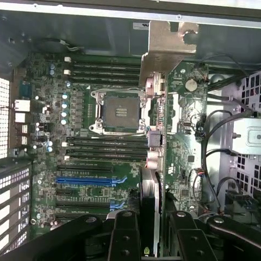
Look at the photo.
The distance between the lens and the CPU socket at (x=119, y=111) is 35.5 cm.
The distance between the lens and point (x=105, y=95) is 35.4 cm.
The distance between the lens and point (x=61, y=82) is 35.7 cm.
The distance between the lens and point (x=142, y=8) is 20.6 cm.
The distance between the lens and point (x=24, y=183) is 33.6 cm.
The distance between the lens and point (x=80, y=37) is 28.4 cm.
